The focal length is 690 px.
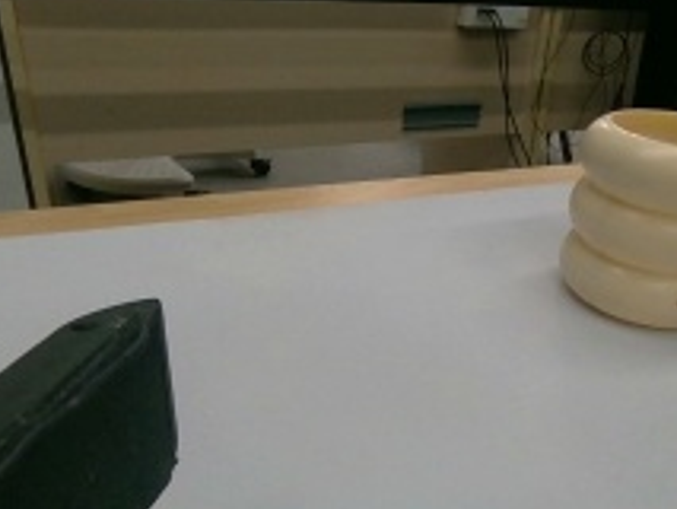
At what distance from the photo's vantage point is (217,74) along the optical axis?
4.807 ft

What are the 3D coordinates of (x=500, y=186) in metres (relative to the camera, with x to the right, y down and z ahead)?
(0.143, -0.060, 0.594)

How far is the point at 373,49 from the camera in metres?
1.549

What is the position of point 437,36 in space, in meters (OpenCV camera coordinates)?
(0.229, -0.496, 1.579)

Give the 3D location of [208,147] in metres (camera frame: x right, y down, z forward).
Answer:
(-0.273, -0.227, 1.534)

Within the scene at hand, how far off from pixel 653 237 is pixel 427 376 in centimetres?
13.5

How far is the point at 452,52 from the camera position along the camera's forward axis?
1612 mm

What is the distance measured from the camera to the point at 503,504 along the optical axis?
0.796 ft

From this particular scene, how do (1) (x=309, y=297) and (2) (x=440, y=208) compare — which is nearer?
(1) (x=309, y=297)

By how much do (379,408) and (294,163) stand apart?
6.577 ft

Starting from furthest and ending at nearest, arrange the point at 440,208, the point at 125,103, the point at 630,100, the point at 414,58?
1. the point at 630,100
2. the point at 414,58
3. the point at 125,103
4. the point at 440,208

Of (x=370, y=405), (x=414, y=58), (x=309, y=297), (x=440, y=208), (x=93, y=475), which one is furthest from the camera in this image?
(x=414, y=58)

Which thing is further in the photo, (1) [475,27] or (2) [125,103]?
(1) [475,27]

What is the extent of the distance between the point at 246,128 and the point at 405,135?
1.258 feet

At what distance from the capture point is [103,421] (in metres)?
0.076

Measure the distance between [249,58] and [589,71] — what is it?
2.905 feet

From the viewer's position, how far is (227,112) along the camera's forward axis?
1510 millimetres

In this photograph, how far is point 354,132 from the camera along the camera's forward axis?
1.630 metres

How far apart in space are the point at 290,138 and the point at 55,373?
1.538 meters

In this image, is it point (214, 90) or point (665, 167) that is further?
point (214, 90)

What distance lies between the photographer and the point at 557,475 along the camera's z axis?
255mm

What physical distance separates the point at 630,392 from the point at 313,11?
1307 millimetres

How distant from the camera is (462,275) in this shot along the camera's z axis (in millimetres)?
407
